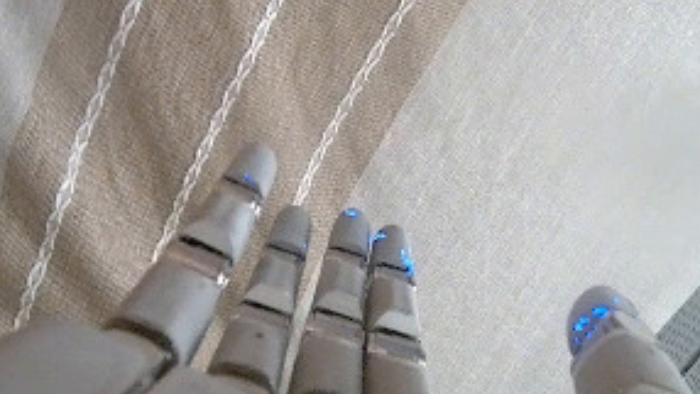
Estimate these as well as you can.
<question>Work out how far the spot at pixel (586, 145) is from the camera's viewpoint.
[A] 26in
[B] 42in</question>
<answer>[A] 26in</answer>
<question>the depth at the spot at pixel (67, 197)?
[A] 5in
[B] 11in
[C] 22in
[D] 44in</question>
<answer>[C] 22in</answer>
<question>How much distance lies between the spot at pixel (427, 62) and the spot at pixel (67, 197), point to point?
[A] 4in
[B] 8in
[C] 15in</question>
<answer>[C] 15in</answer>
<question>Can you tell me whether the spot at pixel (642, 289) or the spot at pixel (84, 62) is closer to the camera?
[A] the spot at pixel (84, 62)
[B] the spot at pixel (642, 289)</question>
<answer>[A] the spot at pixel (84, 62)</answer>
<question>What's the z-distance of the spot at pixel (427, 62) from the camera?
[A] 15in
[B] 36in
[C] 24in
[D] 10in</question>
<answer>[C] 24in</answer>
